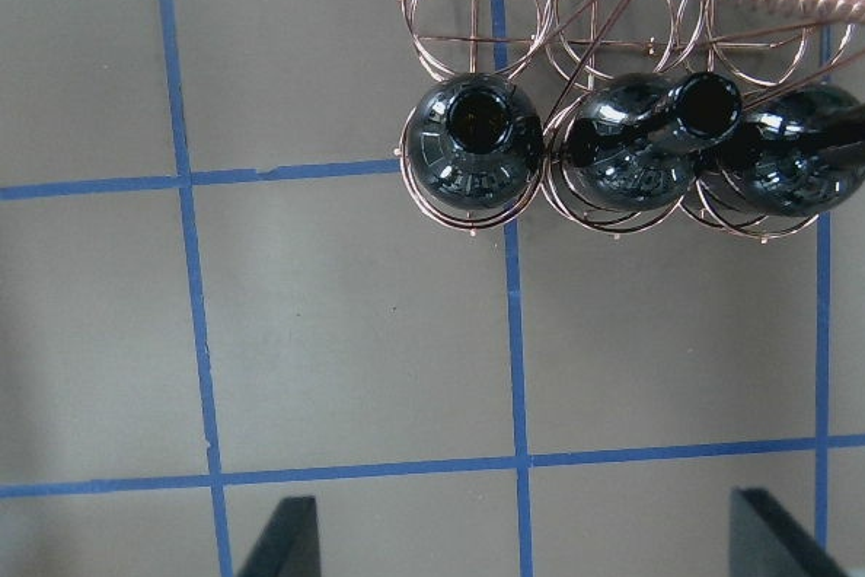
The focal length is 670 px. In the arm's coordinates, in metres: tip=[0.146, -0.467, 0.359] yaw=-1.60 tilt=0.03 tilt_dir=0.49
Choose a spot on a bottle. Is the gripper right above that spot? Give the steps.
Bottle: at (474, 142)
Where the gripper would land: (492, 300)
Gap right in the picture ≈ -0.011 m
Gap up in the picture ≈ 0.096 m
Picture right, in the arm's axes = (cos(yaw), sin(yaw)) = (cos(-1.60), sin(-1.60)) = (-0.029, -1.000)
Picture up, in the arm's axes = (-sin(yaw), cos(yaw)) = (1.000, -0.029)
Move = gap right · picture right + gap up · picture up = -0.011 · (-0.029, -1.000) + 0.096 · (1.000, -0.029) = (0.096, 0.008) m
Goal = tip + move = (0.146, -0.467) + (0.096, 0.008) = (0.242, -0.459) m
Distance to move = √(0.096² + 0.008²) = 0.096 m
Lined up (within 0.02 m)? 0.096 ≥ 0.02, so no
